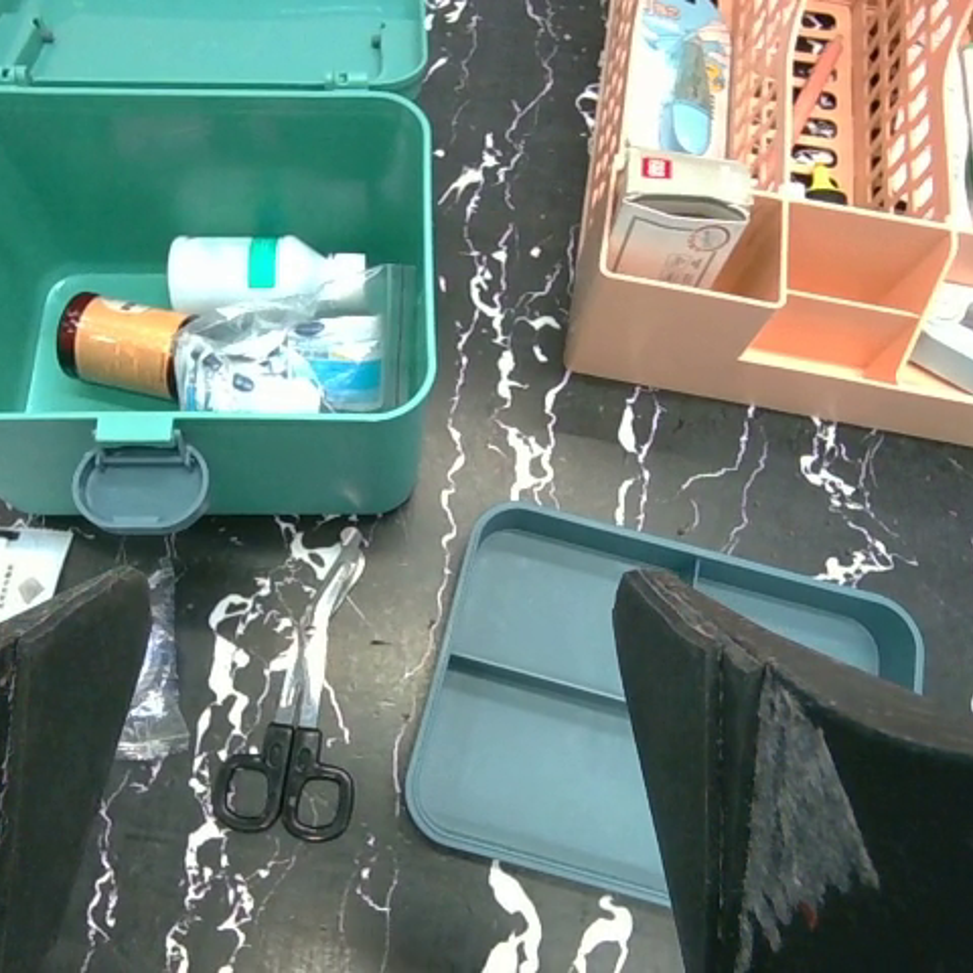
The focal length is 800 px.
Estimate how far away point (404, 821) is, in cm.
35.7
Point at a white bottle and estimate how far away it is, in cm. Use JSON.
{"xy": [262, 270], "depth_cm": 40.1}
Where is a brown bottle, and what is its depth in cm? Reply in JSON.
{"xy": [120, 341], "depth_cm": 38.0}
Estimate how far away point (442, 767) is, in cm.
36.3
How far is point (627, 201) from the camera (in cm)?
34.0
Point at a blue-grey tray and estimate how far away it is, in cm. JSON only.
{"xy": [554, 767], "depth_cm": 36.6}
